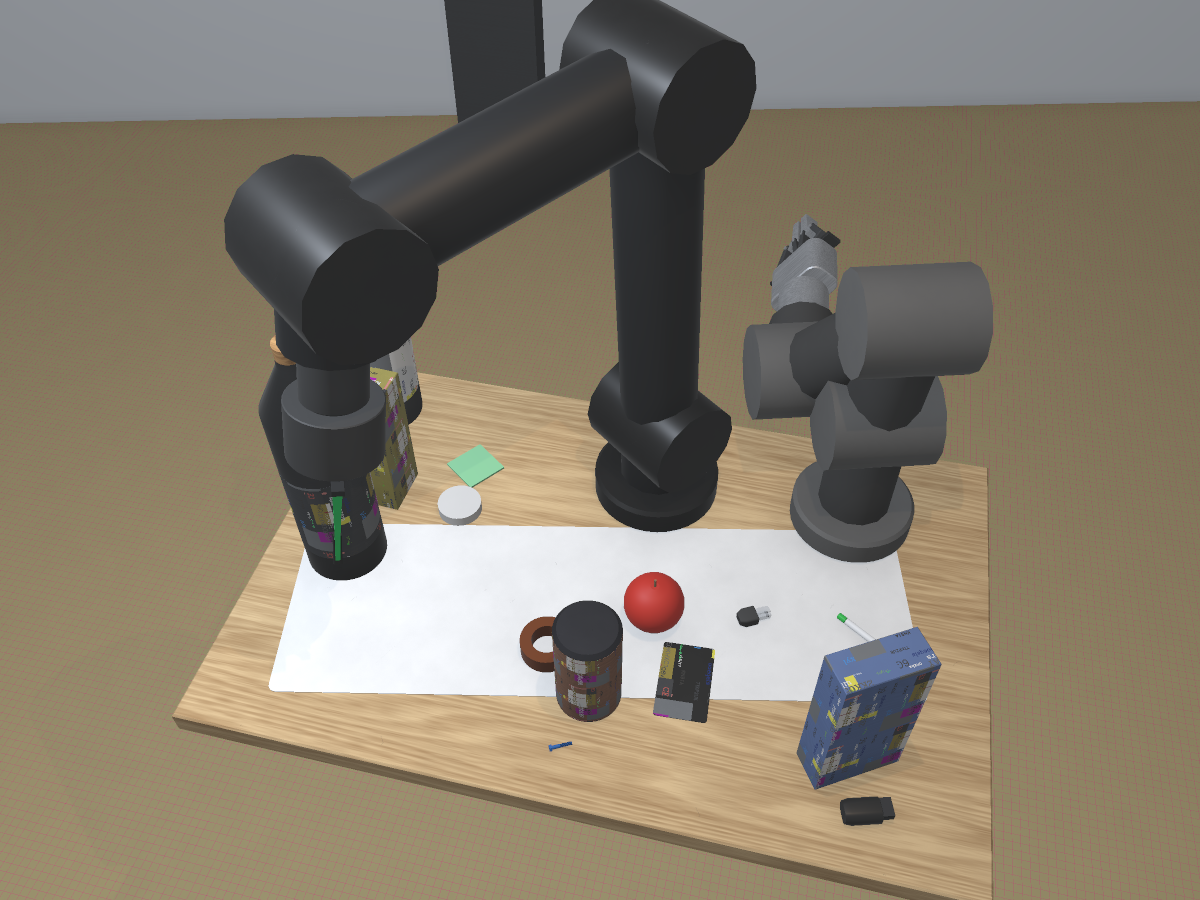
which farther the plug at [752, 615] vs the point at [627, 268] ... plug at [752, 615]
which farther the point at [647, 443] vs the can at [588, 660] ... point at [647, 443]
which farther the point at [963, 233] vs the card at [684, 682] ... point at [963, 233]
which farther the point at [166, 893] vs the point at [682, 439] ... point at [166, 893]
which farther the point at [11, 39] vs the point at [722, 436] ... point at [11, 39]
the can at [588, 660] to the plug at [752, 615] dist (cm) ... 23.4
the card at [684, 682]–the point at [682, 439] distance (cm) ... 25.0
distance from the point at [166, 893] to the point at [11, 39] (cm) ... 258.4
